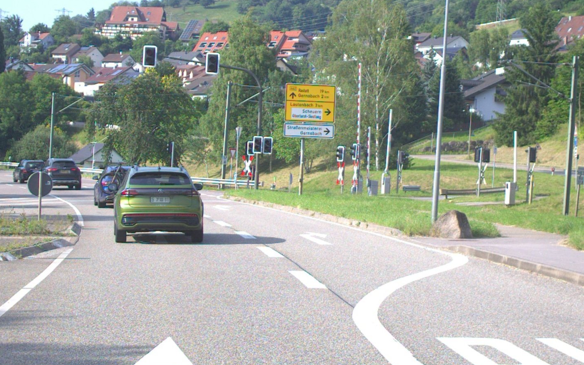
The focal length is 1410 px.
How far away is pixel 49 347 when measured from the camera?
12.2 m

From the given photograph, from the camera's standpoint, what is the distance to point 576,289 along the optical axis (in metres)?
18.9

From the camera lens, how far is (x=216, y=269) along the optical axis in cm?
2141

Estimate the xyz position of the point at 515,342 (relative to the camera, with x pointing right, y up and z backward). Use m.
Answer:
(2.07, -1.47, -13.02)

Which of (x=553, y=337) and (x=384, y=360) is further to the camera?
(x=553, y=337)

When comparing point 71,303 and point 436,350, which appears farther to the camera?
point 71,303

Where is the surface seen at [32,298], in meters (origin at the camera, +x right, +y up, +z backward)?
(-3.04, -1.36, -16.41)

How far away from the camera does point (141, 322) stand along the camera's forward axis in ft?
46.6

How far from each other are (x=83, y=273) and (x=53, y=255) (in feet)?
11.9

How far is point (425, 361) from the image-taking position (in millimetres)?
11555

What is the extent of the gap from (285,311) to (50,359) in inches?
175

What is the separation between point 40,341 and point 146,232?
44.6 feet

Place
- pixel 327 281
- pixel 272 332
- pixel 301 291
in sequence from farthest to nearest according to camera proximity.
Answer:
pixel 327 281 > pixel 301 291 > pixel 272 332

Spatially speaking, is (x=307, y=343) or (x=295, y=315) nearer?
(x=307, y=343)

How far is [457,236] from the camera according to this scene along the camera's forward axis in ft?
101

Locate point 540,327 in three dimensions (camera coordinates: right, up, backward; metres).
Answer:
(2.52, -1.46, -14.28)

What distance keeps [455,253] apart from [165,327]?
13268 mm

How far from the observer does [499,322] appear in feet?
48.4

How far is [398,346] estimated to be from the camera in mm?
12532

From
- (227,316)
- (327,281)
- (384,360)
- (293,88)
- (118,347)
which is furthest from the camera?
(293,88)

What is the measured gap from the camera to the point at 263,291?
58.2ft

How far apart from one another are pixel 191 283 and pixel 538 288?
4656 mm

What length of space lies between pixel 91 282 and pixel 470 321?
5.95 m
